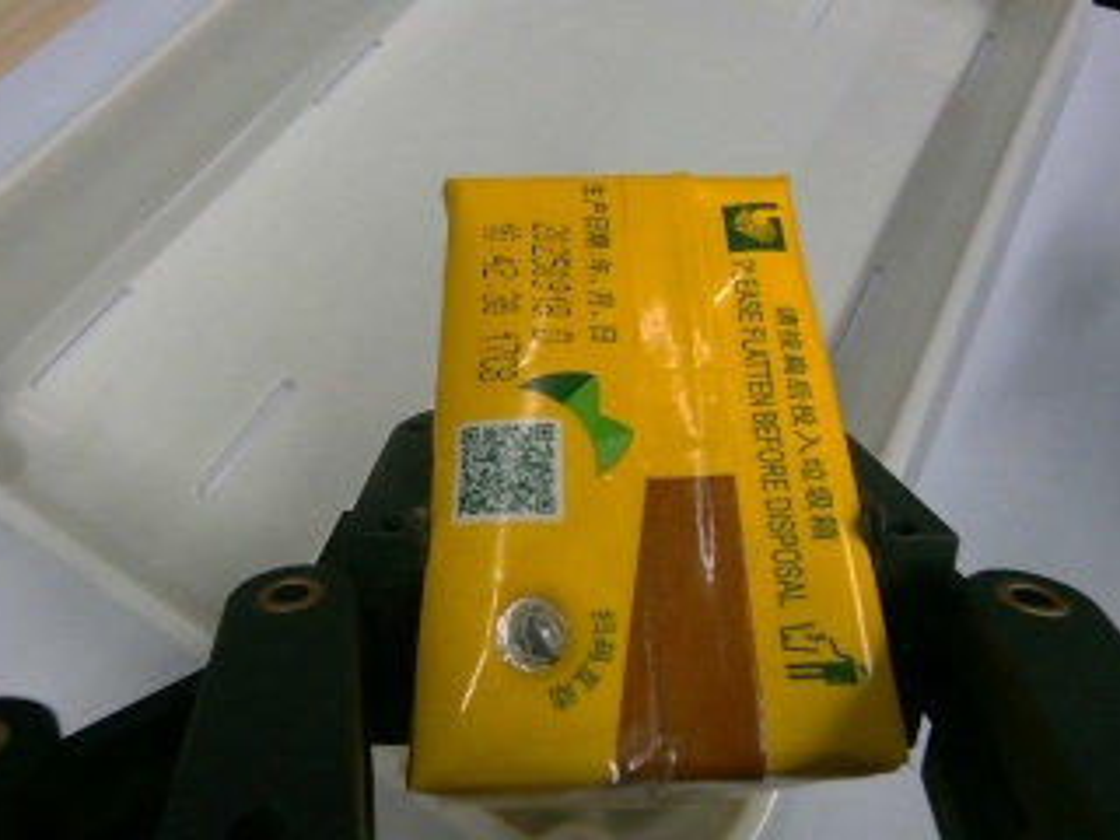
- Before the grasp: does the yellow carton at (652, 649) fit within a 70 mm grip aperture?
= yes
